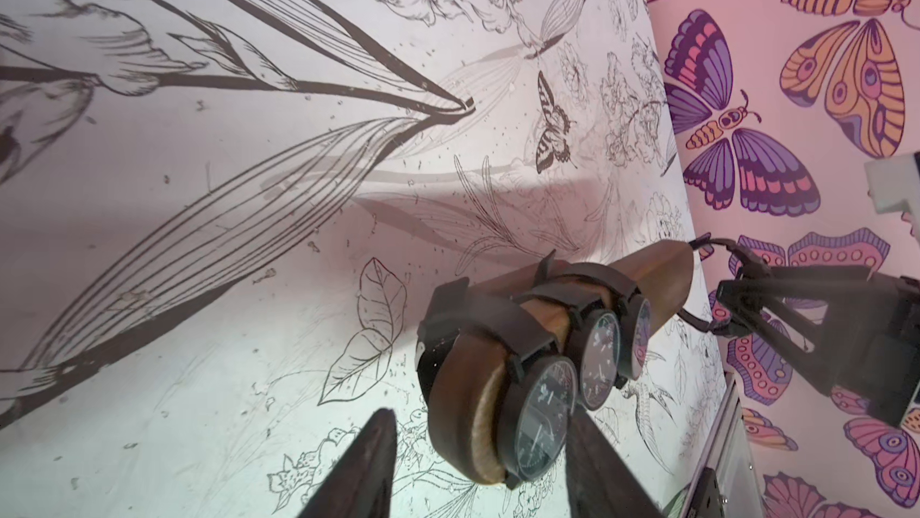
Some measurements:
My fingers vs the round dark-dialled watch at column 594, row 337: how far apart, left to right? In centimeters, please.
right: 4.5 centimeters

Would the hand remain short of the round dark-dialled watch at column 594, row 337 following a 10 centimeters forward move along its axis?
no

